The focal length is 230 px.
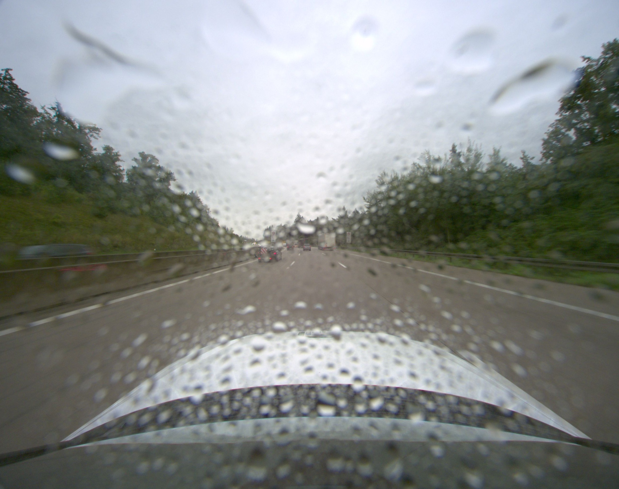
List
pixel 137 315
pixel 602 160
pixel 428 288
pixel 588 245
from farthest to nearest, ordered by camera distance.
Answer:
pixel 602 160 > pixel 588 245 > pixel 428 288 > pixel 137 315

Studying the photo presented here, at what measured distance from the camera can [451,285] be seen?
8.09 meters

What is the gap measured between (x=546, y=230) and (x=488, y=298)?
12.8 meters

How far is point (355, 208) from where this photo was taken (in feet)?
201

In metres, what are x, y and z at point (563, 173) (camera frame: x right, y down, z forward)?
(16.02, -4.41, 14.83)

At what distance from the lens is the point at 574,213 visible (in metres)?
13.4

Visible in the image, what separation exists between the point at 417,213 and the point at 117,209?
5763cm

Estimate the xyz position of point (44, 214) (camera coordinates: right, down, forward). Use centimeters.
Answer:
(-3696, -386, 3174)

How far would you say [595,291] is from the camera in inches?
270

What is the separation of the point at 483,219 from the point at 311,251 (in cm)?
3368

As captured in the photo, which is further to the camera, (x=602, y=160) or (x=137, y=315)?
(x=602, y=160)

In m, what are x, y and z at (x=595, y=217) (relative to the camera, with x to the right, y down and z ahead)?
(14.43, -1.32, 11.87)

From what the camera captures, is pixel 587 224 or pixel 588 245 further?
pixel 587 224

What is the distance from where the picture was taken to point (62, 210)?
117 feet

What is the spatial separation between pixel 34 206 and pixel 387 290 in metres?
49.0

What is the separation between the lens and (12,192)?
102 feet

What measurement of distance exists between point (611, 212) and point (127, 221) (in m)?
63.9

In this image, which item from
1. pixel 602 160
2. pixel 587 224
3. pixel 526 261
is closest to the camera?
pixel 526 261

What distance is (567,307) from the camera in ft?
17.2

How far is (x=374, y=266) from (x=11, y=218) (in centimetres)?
4134

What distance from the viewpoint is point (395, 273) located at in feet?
38.5

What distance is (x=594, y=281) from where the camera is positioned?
7.72m

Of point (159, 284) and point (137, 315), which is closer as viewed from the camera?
point (137, 315)
